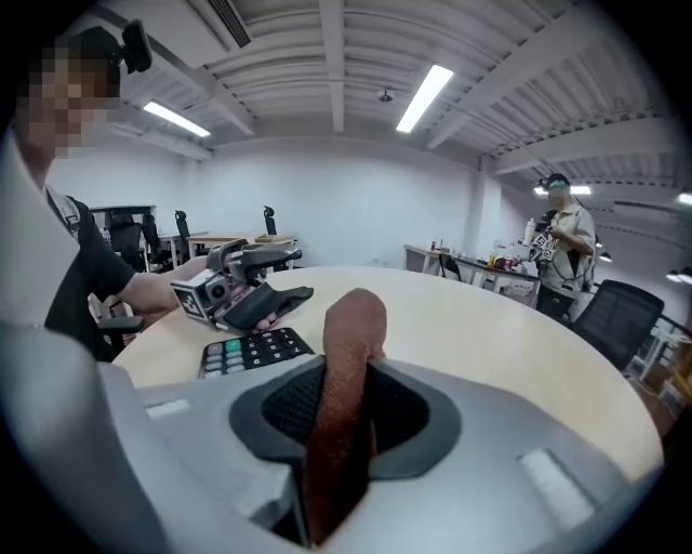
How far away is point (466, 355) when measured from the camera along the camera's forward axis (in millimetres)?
221

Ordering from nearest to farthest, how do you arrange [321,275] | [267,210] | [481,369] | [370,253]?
[481,369] → [321,275] → [267,210] → [370,253]

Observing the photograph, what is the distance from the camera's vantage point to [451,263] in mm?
1538

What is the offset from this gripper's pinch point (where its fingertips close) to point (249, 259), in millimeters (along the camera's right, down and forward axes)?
(-128, -77, 97)

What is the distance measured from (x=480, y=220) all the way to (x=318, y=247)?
343.9 cm

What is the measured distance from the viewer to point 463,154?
253.7 cm

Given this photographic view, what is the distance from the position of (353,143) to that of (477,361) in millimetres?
3649

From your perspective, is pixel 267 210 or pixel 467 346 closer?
pixel 467 346

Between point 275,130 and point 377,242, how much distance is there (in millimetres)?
3184

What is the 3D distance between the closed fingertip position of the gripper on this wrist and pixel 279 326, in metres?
0.185

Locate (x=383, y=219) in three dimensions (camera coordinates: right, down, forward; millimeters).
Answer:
(704, -1113, 3032)

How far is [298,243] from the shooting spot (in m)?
3.184

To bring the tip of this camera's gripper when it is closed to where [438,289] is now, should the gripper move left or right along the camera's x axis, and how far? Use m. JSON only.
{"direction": "right", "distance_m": 0.320}

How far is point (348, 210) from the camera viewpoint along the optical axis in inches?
118.21

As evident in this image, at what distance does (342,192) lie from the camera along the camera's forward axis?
2.911m

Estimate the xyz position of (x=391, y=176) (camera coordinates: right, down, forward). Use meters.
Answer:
(0.868, -1.925, 2.813)

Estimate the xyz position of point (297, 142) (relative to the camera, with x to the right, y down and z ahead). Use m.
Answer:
(-0.975, -2.656, 2.621)

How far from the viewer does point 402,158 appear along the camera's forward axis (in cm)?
269.8

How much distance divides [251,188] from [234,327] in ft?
12.250

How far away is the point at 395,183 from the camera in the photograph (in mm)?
2846

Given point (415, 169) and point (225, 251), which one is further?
point (415, 169)

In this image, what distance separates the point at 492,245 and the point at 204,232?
6534mm

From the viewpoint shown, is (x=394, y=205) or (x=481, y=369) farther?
(x=394, y=205)

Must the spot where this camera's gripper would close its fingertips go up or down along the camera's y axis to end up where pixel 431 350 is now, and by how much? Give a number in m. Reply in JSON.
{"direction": "down", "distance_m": 0.068}

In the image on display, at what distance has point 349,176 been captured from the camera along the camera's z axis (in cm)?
283.3

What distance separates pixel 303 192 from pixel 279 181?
1.827 feet

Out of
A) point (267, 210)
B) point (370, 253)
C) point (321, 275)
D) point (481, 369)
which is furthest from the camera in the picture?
point (370, 253)
